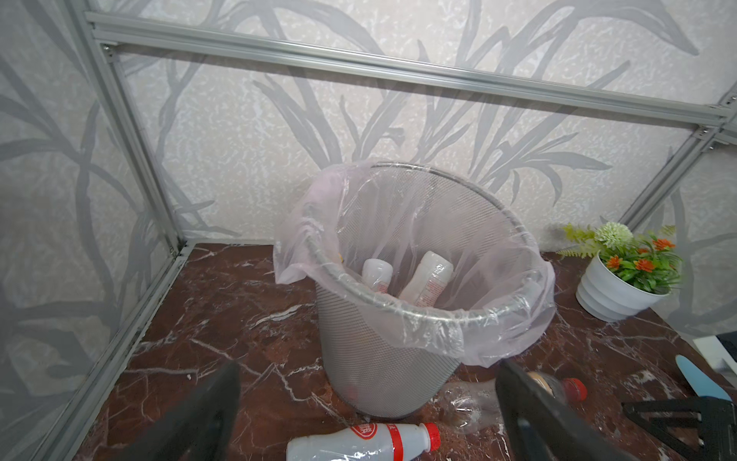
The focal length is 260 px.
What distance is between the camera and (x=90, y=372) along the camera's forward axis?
0.428 m

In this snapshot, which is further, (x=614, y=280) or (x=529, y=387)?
(x=614, y=280)

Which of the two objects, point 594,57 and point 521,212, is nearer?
point 594,57

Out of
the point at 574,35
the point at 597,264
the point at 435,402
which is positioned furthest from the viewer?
the point at 597,264

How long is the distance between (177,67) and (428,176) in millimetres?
453

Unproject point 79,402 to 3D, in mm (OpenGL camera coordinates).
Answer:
(-441, -247, -395)

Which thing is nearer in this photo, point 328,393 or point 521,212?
point 328,393

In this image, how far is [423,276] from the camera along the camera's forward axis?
1.334ft

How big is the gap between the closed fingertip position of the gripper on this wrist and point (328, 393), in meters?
0.372

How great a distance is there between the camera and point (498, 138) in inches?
22.48

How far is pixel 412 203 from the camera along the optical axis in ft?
1.378

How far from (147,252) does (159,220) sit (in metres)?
0.068

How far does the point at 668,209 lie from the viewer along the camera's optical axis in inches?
25.89

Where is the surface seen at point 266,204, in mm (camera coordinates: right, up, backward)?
(-236, 56, -608)

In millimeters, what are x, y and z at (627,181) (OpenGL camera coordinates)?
(676, 116, -670)

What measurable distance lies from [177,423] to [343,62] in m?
0.486

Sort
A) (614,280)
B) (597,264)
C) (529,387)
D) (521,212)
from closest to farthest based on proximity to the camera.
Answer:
(529,387) < (614,280) < (597,264) < (521,212)

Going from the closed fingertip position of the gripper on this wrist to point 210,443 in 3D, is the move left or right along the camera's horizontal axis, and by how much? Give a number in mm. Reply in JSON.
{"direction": "left", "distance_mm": 48}

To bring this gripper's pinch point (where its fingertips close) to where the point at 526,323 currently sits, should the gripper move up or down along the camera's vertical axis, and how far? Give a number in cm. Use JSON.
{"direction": "down", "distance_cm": 2.3}

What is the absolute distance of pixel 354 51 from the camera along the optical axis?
44.6 cm

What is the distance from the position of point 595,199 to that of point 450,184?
577 millimetres

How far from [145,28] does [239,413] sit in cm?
55.3

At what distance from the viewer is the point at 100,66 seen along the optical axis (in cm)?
40.4

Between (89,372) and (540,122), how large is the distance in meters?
0.950

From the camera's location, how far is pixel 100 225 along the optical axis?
1.448 ft

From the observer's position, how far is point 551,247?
2.515 feet

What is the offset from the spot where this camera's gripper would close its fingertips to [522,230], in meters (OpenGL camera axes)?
(0.184, 0.050, -0.210)
